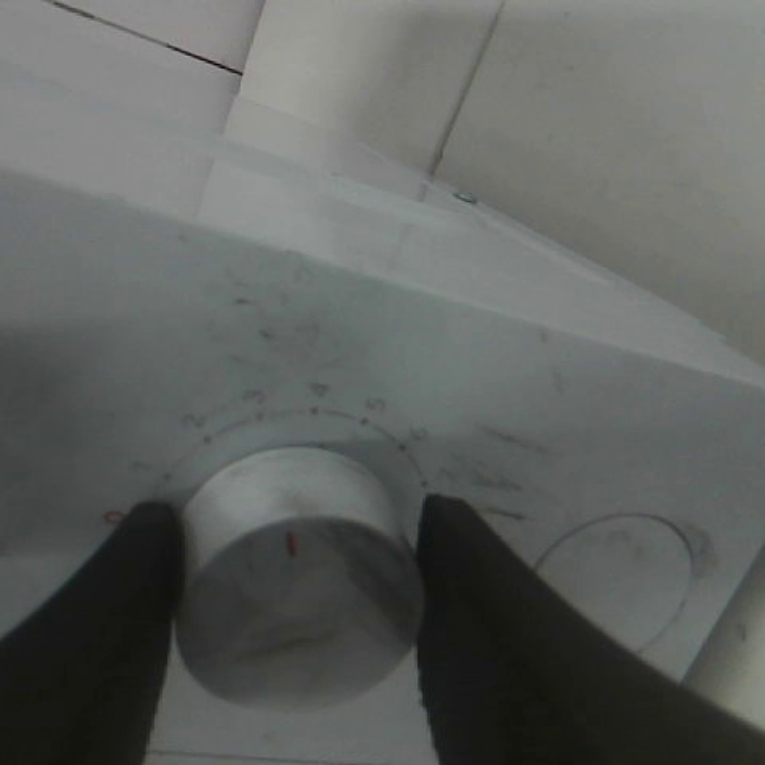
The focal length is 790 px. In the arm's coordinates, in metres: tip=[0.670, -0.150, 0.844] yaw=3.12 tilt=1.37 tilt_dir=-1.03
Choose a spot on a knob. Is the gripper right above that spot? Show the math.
Knob: pixel (289, 598)
Going straight down, the gripper lands at: (294, 558)
Gap right in the image ≈ 0.006 m
Gap up in the image ≈ -0.008 m
Image right, in the arm's axes = (cos(yaw), sin(yaw)) = (cos(3.12), sin(3.12)) = (-1.000, 0.022)
Image up, in the arm's axes = (-sin(yaw), cos(yaw)) = (-0.022, -1.000)
Move = gap right × image right + gap up × image up = 0.006 × (-1.000, 0.022) + (-0.008) × (-0.022, -1.000) = (-0.006, 0.008) m
Target = tip + move = (0.670, -0.150) + (-0.006, 0.008) = (0.664, -0.142) m
Distance to move = √((-0.006)² + 0.008²) = 0.010 m
Lined up (within 0.02 m)? 0.010 < 0.02, so yes
